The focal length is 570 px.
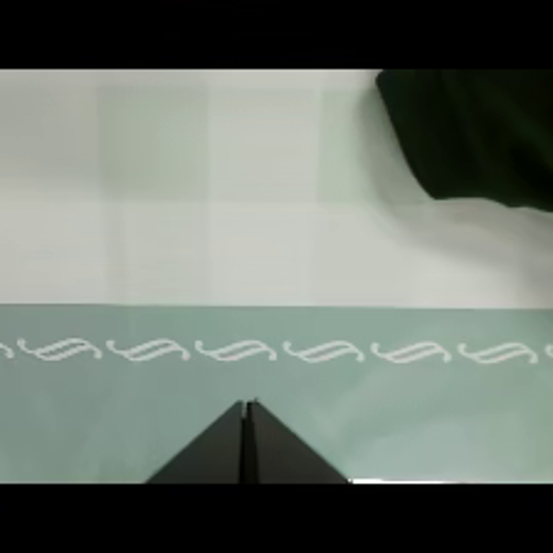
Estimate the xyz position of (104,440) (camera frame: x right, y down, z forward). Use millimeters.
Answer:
(-62, 61, 260)

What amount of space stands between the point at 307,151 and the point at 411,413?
12.5cm

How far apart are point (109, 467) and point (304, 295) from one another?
122mm

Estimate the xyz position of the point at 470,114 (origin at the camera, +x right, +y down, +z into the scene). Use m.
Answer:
(0.083, -0.070, 0.205)

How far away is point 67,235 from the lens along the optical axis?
0.753 feet

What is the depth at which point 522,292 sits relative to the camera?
23.9cm

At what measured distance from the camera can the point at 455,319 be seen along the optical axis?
24.3 cm

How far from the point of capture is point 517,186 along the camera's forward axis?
0.693ft

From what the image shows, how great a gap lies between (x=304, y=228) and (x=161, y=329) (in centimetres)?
7.4

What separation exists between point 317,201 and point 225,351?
75mm

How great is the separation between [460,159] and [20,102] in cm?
16.6

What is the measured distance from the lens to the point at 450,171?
215mm

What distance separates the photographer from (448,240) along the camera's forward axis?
23.2cm

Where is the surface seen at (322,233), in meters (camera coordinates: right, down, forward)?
(0.033, -0.030, 0.230)

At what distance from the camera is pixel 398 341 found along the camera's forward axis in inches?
9.67

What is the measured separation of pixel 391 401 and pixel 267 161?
0.119m

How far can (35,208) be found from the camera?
0.740ft

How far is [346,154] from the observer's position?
220 millimetres
